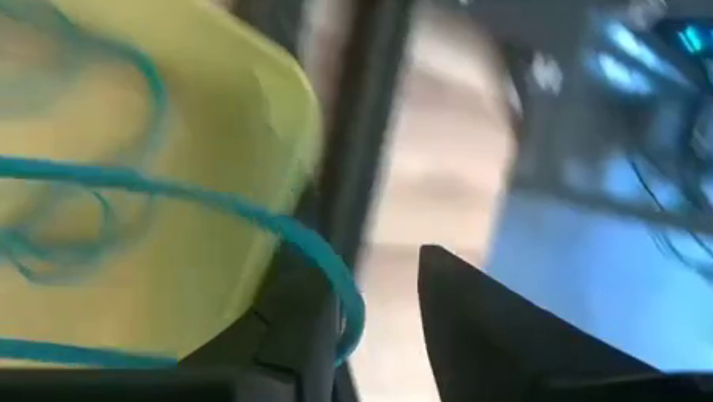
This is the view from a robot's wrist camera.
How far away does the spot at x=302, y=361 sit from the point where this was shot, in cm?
6.2 cm.

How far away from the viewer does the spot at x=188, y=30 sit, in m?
0.154 m.

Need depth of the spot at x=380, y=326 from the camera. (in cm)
27.0 cm.

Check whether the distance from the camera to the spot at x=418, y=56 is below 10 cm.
No.

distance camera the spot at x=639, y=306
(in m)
2.047 m.

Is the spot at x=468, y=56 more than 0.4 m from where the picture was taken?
No.

